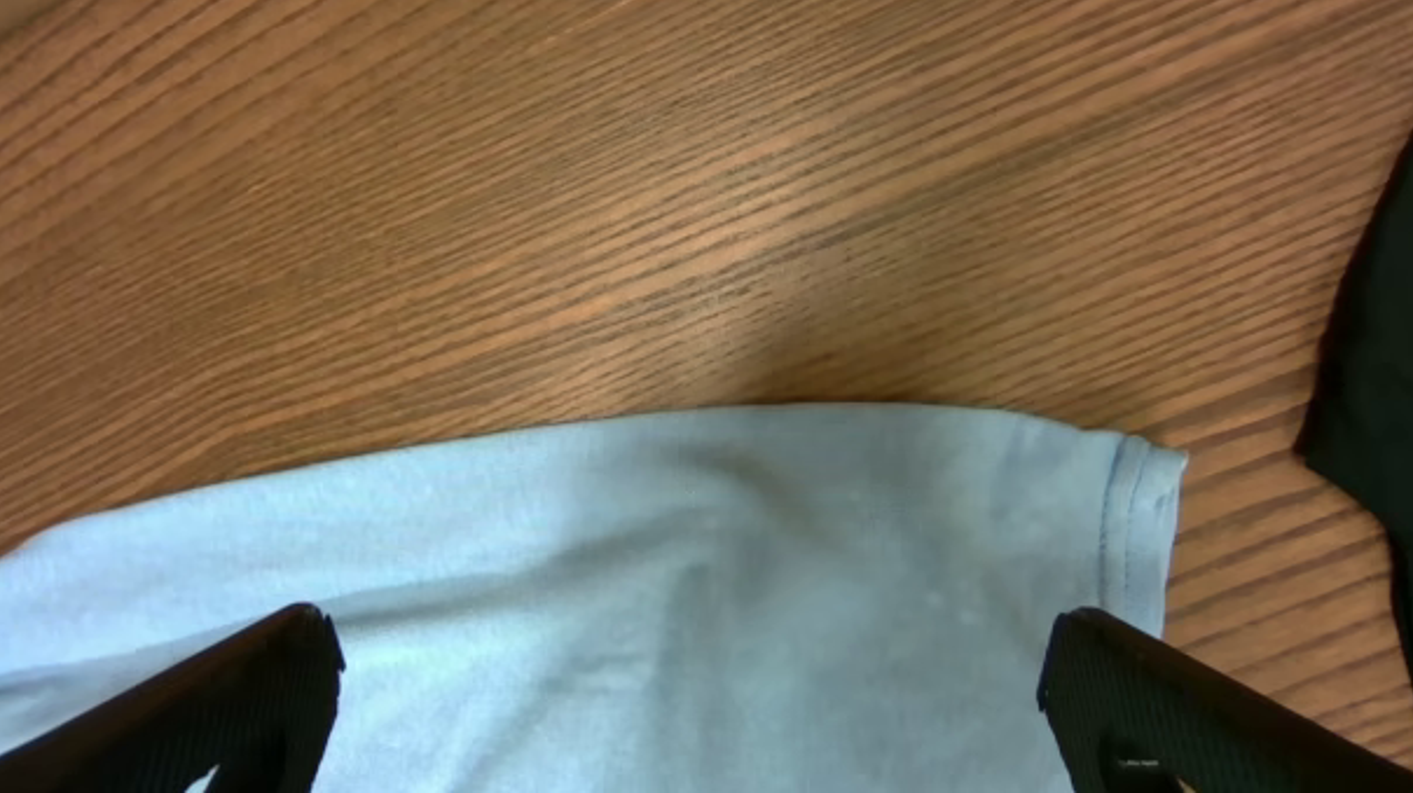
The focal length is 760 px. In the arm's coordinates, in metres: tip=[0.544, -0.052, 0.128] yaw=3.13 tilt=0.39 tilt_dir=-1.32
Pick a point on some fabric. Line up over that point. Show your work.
Fabric: pixel (710, 597)
Spot straight below the gripper: (737, 464)
Gap right in the image ≈ -0.008 m
Gap up in the image ≈ -0.040 m
Image right, in the arm's axes = (cos(yaw), sin(yaw)) = (cos(3.13), sin(3.13)) = (-1.000, 0.012)
Image up, in the arm's axes = (-sin(yaw), cos(yaw)) = (-0.012, -1.000)
Move = gap right * image right + gap up * image up = -0.008 * (-1.000, 0.012) + (-0.040) * (-0.012, -1.000) = (0.008, 0.040) m
New position = tip + move = (0.544, -0.052) + (0.008, 0.040) = (0.552, -0.012) m
Length of the move = sqrt(0.008^2 + 0.040^2) = 0.041 m
Lined up to begin with (within 0.02 m)? 0.041 >= 0.02, so no
